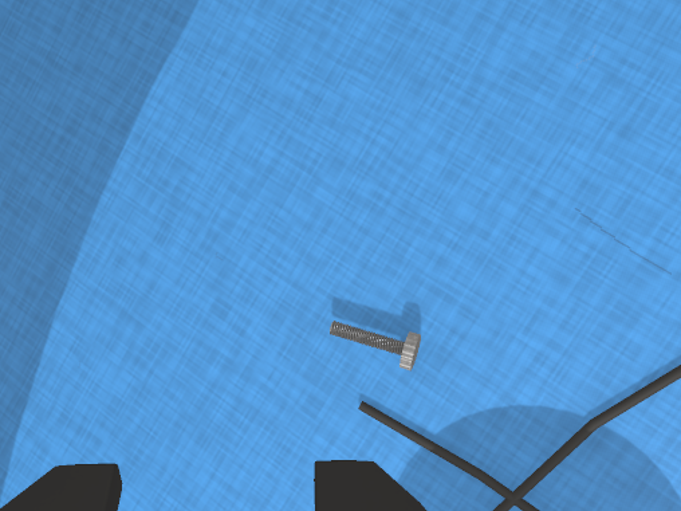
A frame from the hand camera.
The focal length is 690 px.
1. Report the depth value at the bolt at (381, 342). Reply in plain English.
In camera coordinates, the bolt at (381, 342) has a depth of 22.4 centimeters.
2. What's the straight distance from the bolt at (381, 342) over to the spot at pixel (515, 342)? Reply in plain English.
A string stretched from the bolt at (381, 342) to the spot at pixel (515, 342) would measure 4.2 centimeters.
3. Please estimate how far the spot at pixel (535, 213) lies from the spot at pixel (496, 441). Reply in plain English.
Measured point to point, the spot at pixel (535, 213) and the spot at pixel (496, 441) are 7.3 centimeters apart.
